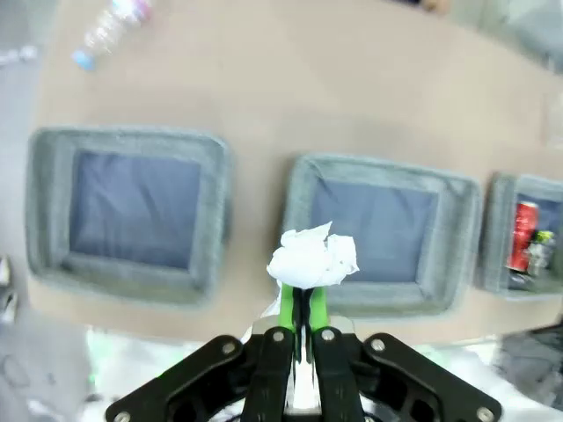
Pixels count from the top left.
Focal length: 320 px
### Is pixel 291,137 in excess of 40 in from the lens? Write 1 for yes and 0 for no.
0

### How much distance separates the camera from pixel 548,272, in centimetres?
About 53.8 cm from the camera.

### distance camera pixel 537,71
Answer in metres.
It's about 0.483 m away.

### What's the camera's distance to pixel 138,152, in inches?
16.3 in, roughly.

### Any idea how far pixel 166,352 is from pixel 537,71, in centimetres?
Looks like 101.0 cm.

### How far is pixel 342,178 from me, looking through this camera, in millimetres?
The camera is 452 mm from pixel 342,178.

